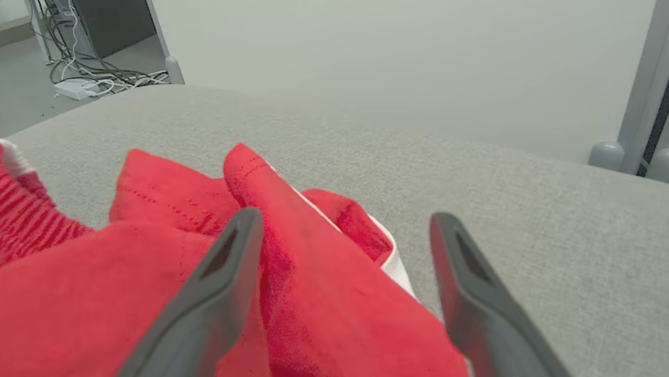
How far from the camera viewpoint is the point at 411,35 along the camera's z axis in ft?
2.12

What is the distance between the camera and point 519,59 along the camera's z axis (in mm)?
564

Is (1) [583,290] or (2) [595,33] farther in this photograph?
(2) [595,33]

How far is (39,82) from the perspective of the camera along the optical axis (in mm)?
1875

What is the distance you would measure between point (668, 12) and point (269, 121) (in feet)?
1.45

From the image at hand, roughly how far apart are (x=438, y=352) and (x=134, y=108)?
1.530 feet

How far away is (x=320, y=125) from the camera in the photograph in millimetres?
410

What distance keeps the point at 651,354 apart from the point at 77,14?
2.07m

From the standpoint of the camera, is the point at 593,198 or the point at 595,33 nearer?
the point at 593,198

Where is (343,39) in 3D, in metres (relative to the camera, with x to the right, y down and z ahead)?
(0.015, -0.251, 0.728)

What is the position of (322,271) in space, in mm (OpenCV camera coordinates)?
(-4, 27, 141)

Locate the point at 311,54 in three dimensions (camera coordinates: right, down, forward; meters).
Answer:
(-0.043, -0.245, 0.792)

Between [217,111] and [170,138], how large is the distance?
0.07m

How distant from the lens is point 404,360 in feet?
0.43

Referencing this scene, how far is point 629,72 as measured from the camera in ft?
1.62

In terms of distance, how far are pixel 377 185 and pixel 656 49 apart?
1.324 feet

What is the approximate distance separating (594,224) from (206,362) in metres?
0.25

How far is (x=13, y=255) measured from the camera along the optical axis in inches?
5.02

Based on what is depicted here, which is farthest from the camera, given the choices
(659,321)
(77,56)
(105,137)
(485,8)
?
(77,56)

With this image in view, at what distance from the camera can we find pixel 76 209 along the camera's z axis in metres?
0.31

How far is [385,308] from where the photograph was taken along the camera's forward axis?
0.470 ft

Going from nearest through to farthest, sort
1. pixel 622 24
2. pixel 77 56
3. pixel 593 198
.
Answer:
pixel 593 198 → pixel 622 24 → pixel 77 56

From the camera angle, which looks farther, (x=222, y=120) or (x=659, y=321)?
(x=222, y=120)
